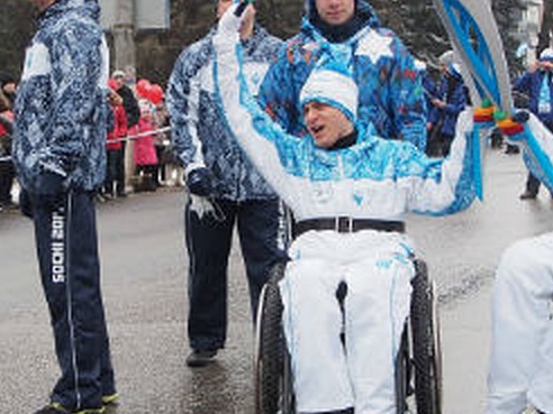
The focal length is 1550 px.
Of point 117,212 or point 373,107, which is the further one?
point 117,212

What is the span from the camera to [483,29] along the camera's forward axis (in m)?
5.32

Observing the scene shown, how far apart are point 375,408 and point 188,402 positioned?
6.52 ft

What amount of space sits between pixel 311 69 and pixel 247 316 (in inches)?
135

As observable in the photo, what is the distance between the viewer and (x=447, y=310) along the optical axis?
9689 millimetres

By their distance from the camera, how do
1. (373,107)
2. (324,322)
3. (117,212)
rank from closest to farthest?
(324,322)
(373,107)
(117,212)

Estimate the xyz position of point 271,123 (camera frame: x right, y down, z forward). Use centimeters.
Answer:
(-2, -32, 588)

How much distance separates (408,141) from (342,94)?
0.58 m

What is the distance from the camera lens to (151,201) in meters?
20.8

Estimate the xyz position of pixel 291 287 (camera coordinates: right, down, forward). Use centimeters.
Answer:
(5, 28, 541)

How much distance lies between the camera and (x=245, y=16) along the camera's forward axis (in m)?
6.08

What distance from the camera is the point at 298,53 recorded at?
21.6ft

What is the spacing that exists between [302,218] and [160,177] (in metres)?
19.0

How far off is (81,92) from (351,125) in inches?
55.7

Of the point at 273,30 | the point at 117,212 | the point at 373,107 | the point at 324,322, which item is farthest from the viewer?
the point at 273,30

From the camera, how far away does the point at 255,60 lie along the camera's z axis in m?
7.65

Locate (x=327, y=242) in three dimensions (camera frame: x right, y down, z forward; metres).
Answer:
(0.18, 0.13, 5.60)

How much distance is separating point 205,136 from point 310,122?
222cm

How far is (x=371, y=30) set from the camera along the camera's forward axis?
21.3 ft

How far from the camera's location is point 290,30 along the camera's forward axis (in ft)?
153

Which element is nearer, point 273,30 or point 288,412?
point 288,412

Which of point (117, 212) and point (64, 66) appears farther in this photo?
point (117, 212)

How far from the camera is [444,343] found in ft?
27.6
